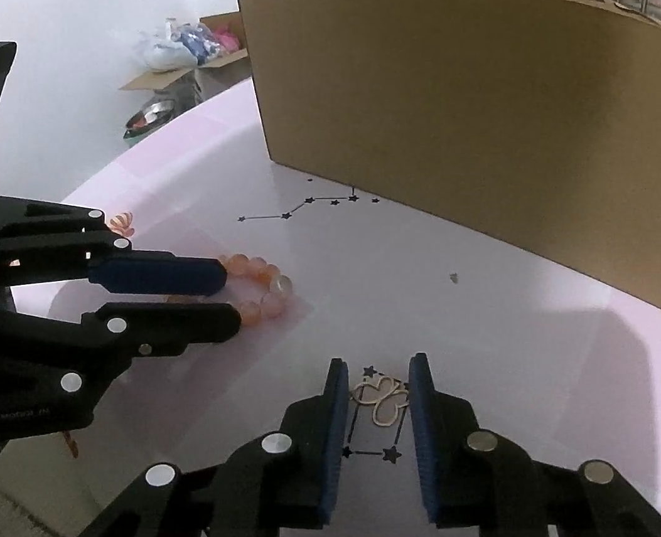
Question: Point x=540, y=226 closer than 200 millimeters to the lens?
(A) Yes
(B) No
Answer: (A) Yes

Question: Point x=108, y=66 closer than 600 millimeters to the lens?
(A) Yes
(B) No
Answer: (B) No

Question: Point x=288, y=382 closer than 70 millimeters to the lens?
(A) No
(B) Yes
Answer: (A) No

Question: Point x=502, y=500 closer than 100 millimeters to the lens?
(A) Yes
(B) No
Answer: (A) Yes

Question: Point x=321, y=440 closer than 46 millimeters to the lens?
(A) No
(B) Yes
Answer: (A) No

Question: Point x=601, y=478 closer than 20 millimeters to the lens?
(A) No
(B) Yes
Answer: (A) No

